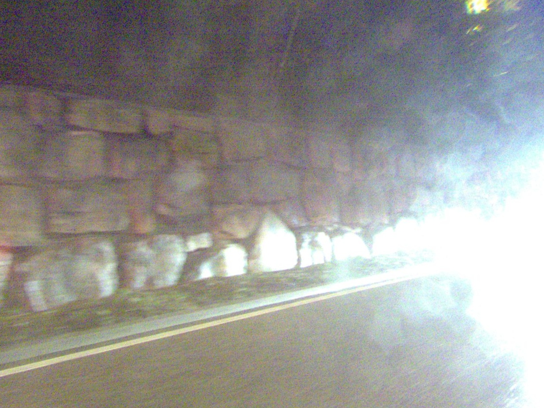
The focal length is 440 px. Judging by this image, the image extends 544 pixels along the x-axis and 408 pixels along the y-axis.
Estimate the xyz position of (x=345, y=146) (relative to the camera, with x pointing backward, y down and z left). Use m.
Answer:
(-9.49, -1.16, -1.52)

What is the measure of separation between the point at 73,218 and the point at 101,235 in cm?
49

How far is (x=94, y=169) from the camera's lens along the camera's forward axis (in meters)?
5.44

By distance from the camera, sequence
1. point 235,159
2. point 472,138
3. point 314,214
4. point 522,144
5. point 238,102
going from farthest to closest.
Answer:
point 522,144, point 472,138, point 238,102, point 314,214, point 235,159

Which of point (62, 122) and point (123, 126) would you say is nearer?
point (62, 122)

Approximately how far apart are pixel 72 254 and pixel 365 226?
6665 mm

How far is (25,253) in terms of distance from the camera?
15.8 ft

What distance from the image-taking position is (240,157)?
738 cm

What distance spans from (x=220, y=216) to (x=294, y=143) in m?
2.26

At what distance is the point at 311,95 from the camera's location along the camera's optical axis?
1805cm

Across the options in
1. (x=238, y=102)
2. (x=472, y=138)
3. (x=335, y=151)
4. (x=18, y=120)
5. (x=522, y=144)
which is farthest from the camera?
(x=522, y=144)

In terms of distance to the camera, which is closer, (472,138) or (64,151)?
(64,151)

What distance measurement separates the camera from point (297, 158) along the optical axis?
27.3 feet

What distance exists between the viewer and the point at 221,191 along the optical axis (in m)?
6.86

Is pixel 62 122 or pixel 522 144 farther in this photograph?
pixel 522 144

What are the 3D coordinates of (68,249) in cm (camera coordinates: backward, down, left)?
(-508, 53, 243)

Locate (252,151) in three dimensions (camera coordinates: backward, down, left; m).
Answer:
(-7.53, -0.87, 0.33)

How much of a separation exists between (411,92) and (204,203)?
17603mm

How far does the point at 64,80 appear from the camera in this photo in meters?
8.66

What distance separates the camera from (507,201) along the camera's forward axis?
15.5 metres

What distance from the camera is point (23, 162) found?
4.74m

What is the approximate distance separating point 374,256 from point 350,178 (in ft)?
5.37

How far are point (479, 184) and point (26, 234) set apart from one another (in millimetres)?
13044
